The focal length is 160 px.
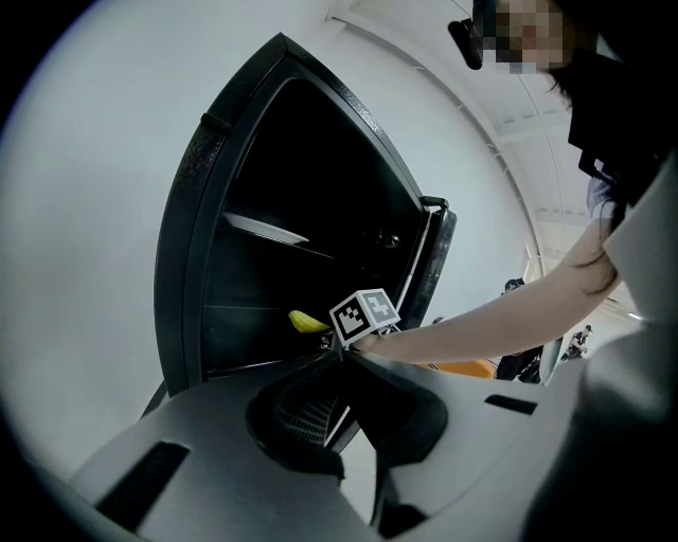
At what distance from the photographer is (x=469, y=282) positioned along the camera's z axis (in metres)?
1.415

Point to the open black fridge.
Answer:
(179, 285)

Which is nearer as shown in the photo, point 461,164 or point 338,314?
point 338,314

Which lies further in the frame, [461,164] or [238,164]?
[461,164]

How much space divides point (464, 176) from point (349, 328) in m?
1.686

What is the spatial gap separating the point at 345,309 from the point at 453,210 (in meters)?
1.408

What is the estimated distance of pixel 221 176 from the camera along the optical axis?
78 mm

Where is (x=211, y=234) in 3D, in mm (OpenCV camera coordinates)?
(-84, -24, 87)

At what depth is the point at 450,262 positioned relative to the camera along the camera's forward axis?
1233 millimetres

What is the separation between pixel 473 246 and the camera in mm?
1317

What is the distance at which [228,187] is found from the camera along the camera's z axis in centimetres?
8.4

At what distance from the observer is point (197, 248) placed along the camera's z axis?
0.083m

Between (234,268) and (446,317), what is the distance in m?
1.735

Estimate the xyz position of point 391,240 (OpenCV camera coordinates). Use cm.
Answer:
(10.7, -6.3, 32.3)

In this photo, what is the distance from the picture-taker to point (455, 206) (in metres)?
1.121

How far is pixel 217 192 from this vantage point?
0.081m

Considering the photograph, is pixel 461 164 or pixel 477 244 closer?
pixel 461 164

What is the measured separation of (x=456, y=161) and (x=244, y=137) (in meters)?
1.648
